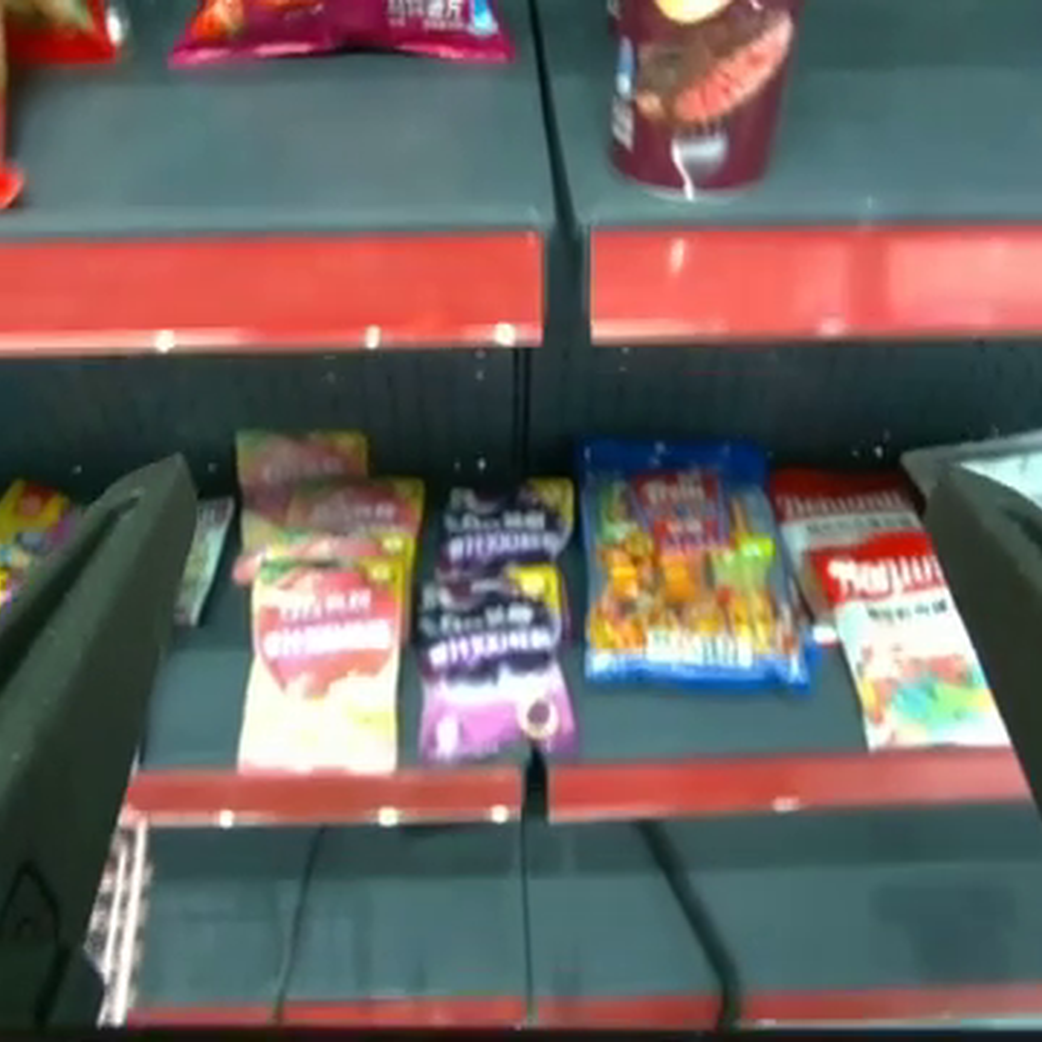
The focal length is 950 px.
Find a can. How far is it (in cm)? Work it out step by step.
Location: (701, 47)
Edge pixels: (612, 98), (780, 98)
Span in pixels = 780 − 612 = 168 px
Physical span ≈ 6.2 cm
Distance = focal length × physical span ÷ span in pixels = 950 × 6.2 ÷ 168 = 35.1 cm
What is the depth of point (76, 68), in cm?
46.9
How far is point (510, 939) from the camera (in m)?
0.983
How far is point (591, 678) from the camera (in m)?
0.686
